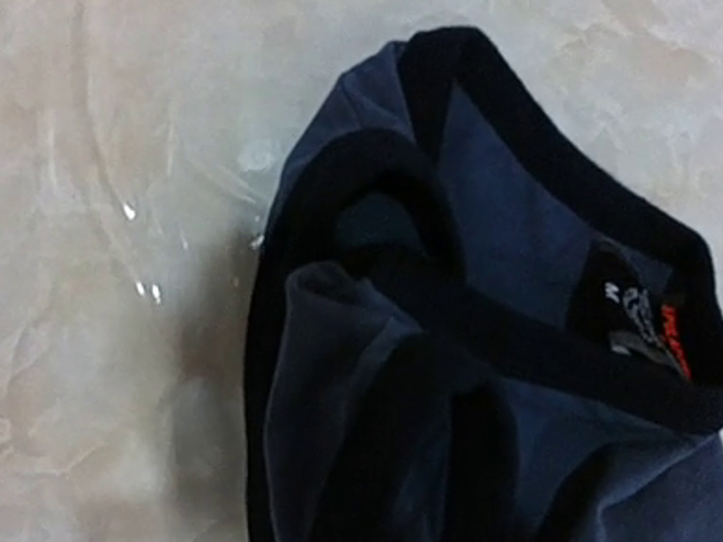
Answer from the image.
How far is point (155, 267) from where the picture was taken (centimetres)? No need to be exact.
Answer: 16
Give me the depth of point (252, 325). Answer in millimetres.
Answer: 155
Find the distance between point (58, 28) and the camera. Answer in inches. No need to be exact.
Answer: 6
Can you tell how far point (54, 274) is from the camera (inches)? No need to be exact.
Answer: 6
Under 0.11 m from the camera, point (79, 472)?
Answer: no
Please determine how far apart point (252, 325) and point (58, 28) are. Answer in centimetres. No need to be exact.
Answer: 10
